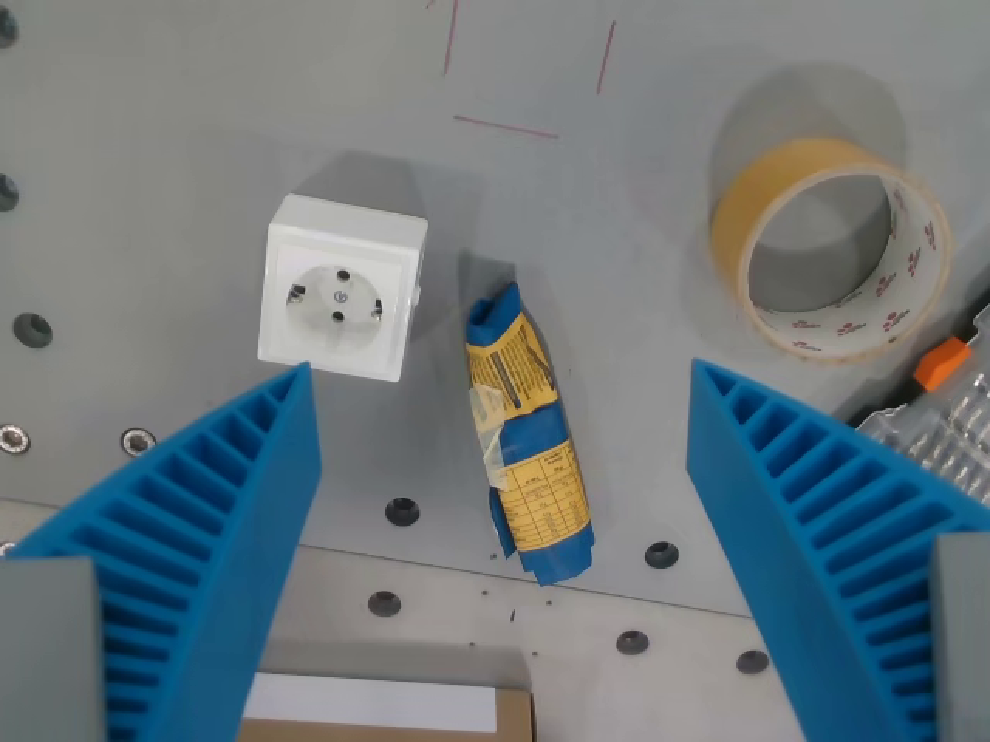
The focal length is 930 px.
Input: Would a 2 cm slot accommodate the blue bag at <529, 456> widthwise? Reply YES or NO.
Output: NO
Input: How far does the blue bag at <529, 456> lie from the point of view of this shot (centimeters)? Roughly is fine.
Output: Close to 44 cm.
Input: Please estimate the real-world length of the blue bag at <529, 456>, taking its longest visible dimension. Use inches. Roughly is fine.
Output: Roughly 6 in.
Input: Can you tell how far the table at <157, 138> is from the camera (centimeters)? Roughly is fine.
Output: 40 cm.
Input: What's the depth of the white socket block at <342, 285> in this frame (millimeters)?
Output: 398 mm or so.
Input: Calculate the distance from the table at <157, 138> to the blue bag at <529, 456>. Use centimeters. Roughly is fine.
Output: Around 22 cm, point to point.
